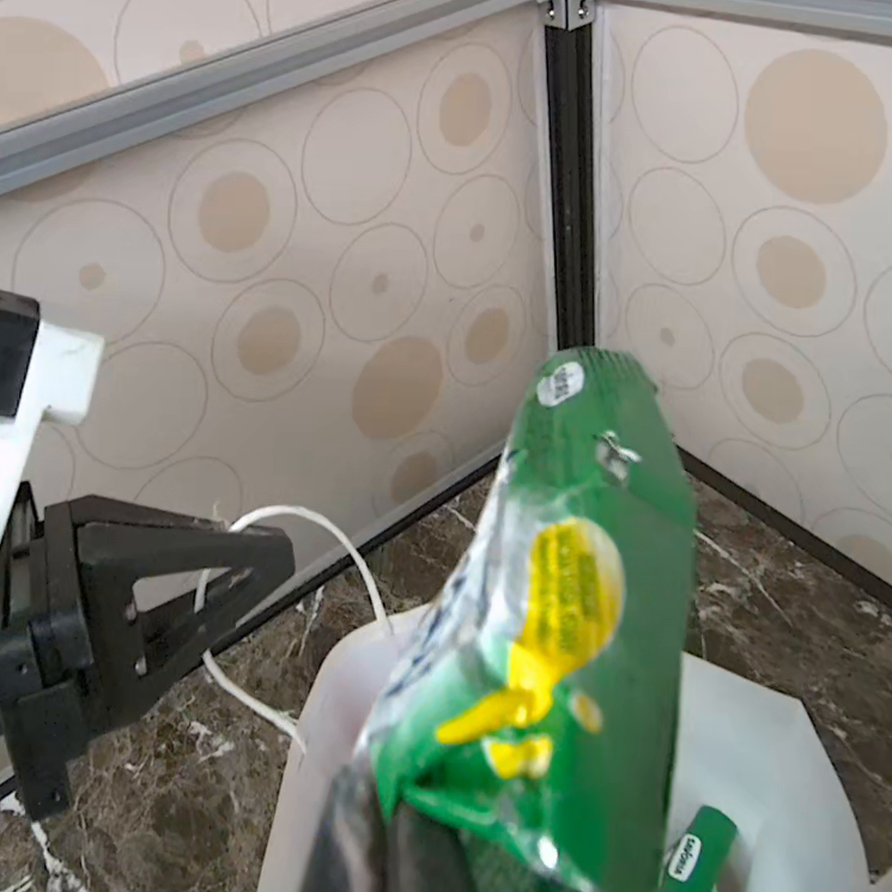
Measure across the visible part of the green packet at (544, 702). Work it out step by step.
True size ≈ 3.2 cm
Edges: (388, 686), (677, 717)
Apparent size = sqrt((677 - 388)^2 + (717 - 686)^2) = 291 px
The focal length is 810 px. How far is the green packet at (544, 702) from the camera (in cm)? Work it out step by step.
Distance from the camera = focal length * true size / apparent size = 810 * 3.2 / 291 = 8.9 cm
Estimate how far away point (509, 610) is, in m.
0.09
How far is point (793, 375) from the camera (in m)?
0.67
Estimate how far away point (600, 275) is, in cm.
82.9
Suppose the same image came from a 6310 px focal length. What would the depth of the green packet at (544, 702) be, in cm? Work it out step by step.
Distance from the camera = focal length * true size / apparent size = 6310 * 3.2 / 291 = 69.4 cm
